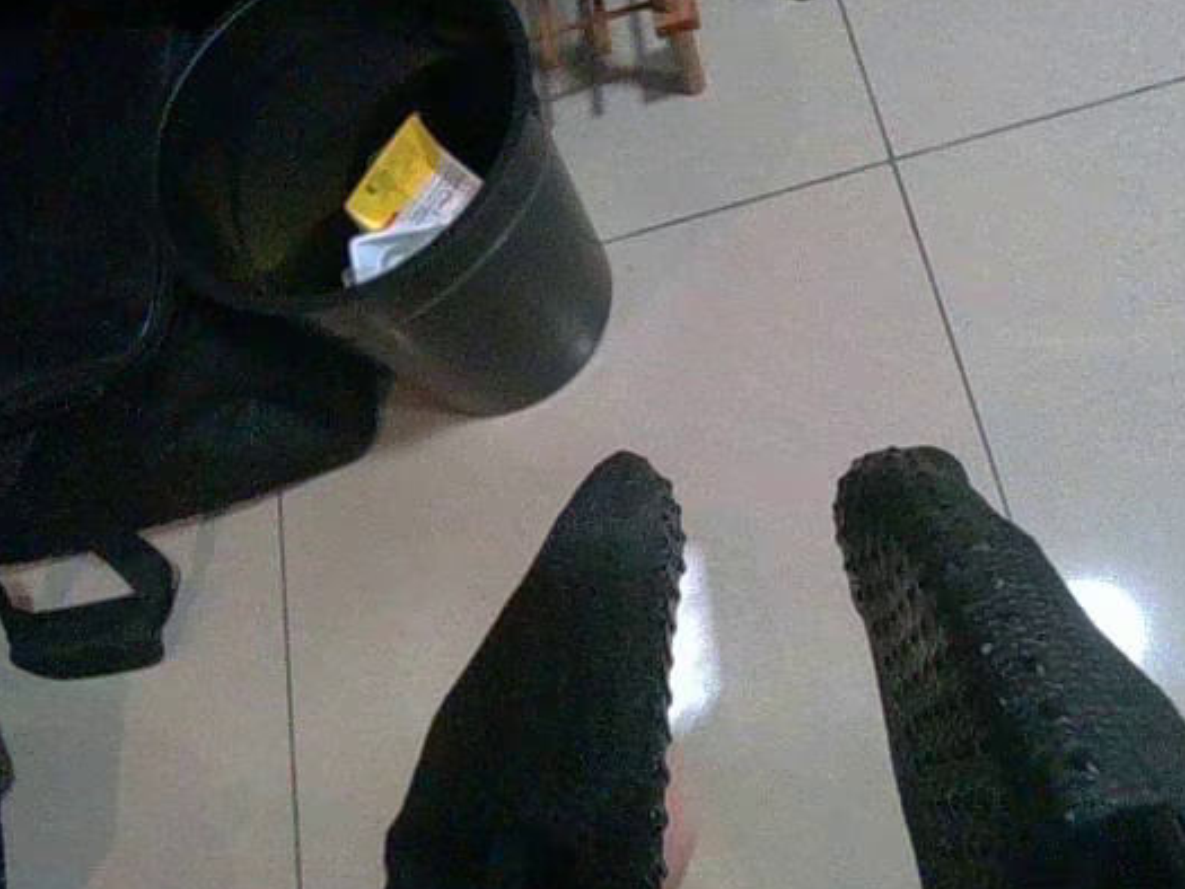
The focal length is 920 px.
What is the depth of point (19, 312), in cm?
54.1
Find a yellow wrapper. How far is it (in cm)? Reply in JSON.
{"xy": [414, 172], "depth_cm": 67.4}
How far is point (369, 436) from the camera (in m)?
0.75
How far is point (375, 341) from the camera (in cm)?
56.5
